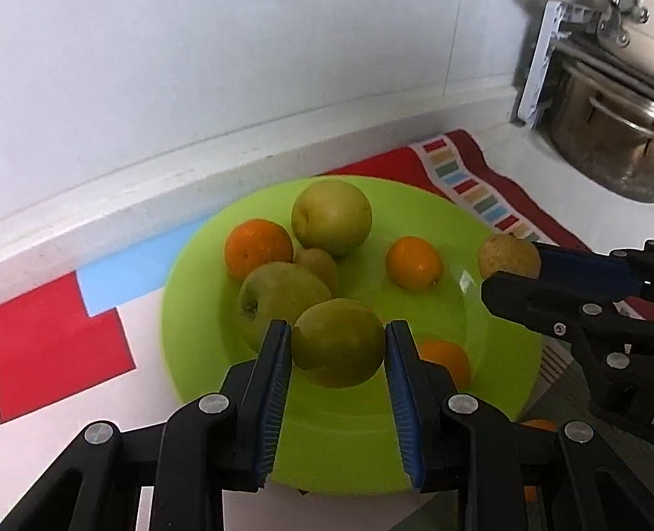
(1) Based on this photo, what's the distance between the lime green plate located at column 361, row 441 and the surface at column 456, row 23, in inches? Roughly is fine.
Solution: 14 inches.
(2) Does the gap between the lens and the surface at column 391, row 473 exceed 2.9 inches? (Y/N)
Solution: Y.
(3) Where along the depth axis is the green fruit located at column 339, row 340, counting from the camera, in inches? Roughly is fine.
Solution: 4 inches.
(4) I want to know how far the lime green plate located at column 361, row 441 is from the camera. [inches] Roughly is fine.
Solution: 7 inches.
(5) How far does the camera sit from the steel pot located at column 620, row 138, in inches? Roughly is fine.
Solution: 12 inches.
